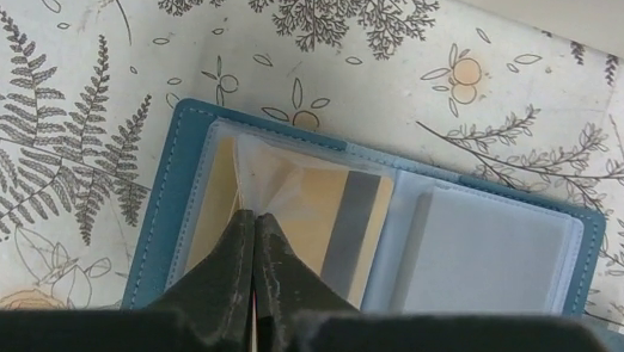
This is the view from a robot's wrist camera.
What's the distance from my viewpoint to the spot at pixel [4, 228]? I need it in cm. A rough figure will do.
Looks like 19 cm.
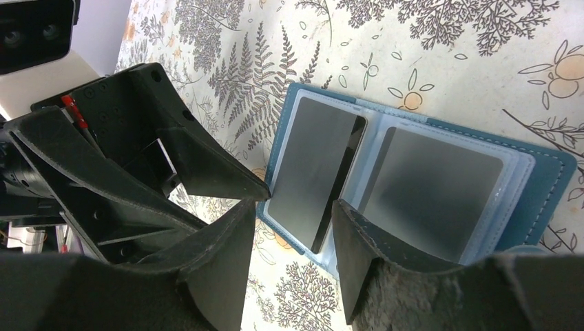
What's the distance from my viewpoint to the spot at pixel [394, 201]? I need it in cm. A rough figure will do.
Looks like 15 cm.
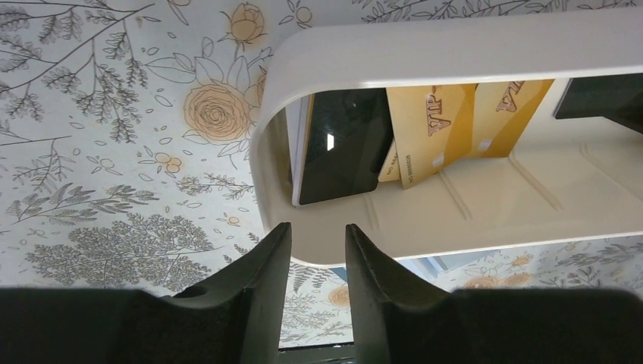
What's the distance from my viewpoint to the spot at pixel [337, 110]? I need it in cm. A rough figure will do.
Looks like 15 cm.
